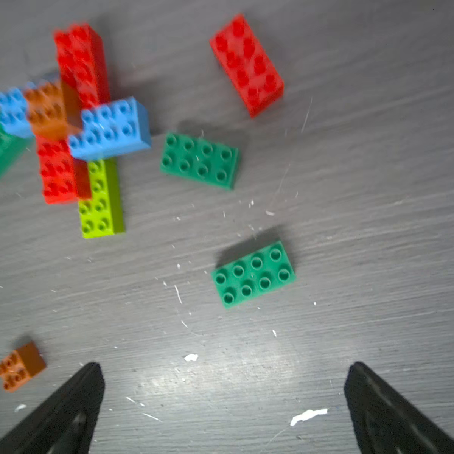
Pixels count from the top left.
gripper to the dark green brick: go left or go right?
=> right
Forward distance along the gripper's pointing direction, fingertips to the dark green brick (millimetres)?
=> around 106 millimeters
